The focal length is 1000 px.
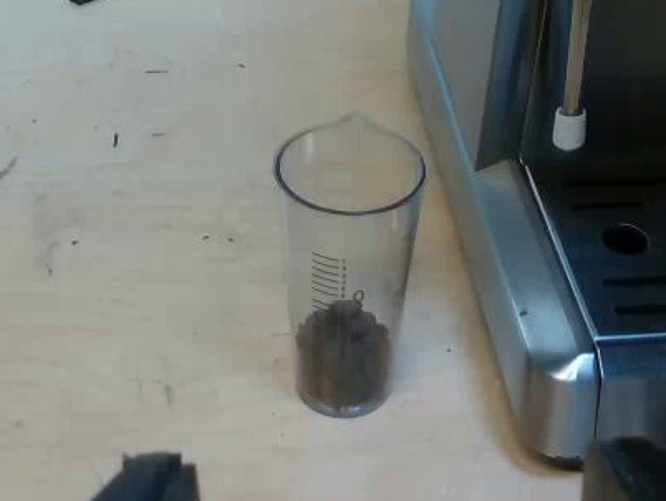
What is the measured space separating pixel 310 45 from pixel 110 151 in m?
0.153

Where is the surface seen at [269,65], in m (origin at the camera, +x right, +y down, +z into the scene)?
(-0.038, -0.110, 0.607)

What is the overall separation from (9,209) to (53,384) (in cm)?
12.0

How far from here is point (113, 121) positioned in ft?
1.837

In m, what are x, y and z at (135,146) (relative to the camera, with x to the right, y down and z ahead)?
(-0.105, -0.055, 0.543)

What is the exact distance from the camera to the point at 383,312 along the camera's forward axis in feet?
1.220

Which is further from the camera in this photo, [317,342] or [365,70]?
[365,70]

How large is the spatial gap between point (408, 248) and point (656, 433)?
118 millimetres

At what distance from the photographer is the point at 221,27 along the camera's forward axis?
2.096 ft

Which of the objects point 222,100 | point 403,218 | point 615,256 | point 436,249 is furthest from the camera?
point 222,100

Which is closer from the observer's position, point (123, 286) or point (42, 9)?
point (123, 286)

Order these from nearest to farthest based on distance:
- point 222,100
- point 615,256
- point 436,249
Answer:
point 615,256 < point 436,249 < point 222,100

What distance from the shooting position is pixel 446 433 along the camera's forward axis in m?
0.402

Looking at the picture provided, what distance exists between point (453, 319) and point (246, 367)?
0.096m

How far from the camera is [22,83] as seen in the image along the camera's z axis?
1.919 ft

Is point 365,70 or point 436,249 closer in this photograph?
point 436,249

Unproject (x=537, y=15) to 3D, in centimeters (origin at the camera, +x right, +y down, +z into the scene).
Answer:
(8.2, -9.3, 40.4)

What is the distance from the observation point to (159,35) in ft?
2.062

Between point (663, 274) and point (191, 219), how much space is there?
0.746 feet

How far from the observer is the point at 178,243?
486 mm

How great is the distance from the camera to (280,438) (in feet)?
1.311

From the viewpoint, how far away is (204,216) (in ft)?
1.646

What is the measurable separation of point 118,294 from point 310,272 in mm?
140
